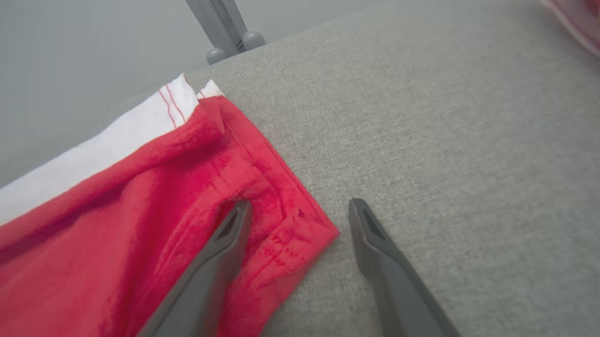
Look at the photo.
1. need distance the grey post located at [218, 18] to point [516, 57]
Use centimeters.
46.2
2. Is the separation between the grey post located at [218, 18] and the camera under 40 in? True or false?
true
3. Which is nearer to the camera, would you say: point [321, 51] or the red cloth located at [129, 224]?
red cloth located at [129, 224]
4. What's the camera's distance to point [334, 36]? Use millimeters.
176
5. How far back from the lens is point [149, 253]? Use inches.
3.7
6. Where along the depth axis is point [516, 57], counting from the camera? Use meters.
0.122
